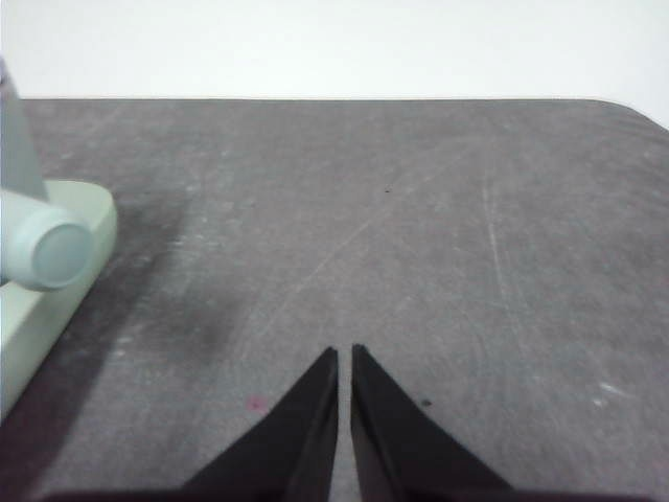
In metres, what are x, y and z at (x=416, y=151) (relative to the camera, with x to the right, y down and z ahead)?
(0.084, -0.112, 0.536)

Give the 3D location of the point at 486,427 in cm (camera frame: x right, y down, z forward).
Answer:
(7.3, 9.0, 24.0)

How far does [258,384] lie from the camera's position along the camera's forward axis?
0.852ft

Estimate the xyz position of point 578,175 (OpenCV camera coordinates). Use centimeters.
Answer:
(24.4, -7.7, 49.0)

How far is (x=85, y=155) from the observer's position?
508mm

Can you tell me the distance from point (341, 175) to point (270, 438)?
16.44 inches

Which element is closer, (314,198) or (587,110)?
(314,198)

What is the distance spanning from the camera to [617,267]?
0.357 m

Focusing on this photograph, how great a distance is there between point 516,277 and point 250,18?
0.503 meters

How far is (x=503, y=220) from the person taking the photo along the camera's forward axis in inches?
16.24

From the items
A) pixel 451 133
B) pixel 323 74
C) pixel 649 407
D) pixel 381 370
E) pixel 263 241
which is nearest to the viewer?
pixel 381 370

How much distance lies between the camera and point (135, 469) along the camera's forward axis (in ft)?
0.713

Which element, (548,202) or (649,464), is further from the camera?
(548,202)

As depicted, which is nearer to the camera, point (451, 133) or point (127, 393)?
point (127, 393)

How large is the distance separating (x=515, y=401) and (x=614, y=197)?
28.9 cm

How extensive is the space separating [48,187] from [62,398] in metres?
0.151

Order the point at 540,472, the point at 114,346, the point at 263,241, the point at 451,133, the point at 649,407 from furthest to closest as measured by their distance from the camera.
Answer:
the point at 451,133 → the point at 263,241 → the point at 114,346 → the point at 649,407 → the point at 540,472

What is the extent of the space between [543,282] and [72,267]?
0.964 feet

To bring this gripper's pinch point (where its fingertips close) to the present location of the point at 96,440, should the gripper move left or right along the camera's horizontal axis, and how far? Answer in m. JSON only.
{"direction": "left", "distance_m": 0.120}

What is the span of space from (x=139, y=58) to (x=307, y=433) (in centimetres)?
70.3

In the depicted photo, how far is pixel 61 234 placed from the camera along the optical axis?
0.169m

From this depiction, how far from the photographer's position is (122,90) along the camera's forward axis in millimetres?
677

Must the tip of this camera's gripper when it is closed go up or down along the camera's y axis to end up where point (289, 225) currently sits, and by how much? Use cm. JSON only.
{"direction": "up", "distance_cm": 5.0}

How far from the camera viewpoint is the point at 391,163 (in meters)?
0.507

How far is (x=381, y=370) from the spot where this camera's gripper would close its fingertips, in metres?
0.019

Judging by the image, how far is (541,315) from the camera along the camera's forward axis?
31.1 cm

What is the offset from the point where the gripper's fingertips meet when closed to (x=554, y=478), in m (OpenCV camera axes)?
(0.097, 0.076, 0.095)
